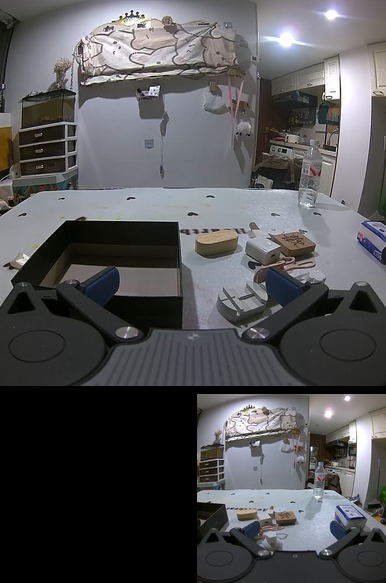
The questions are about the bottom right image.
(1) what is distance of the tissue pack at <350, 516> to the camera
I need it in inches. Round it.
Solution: Looks like 13 inches.
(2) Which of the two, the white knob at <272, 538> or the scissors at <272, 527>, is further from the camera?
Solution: The scissors is the farther one.
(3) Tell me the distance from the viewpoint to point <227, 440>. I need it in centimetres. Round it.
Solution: 117 centimetres from the camera.
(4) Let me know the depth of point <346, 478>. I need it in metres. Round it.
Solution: The camera is 2.13 metres from point <346, 478>.
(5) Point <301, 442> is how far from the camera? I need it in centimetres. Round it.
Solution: It's about 130 centimetres away.
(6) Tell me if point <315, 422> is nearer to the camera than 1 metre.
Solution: No.
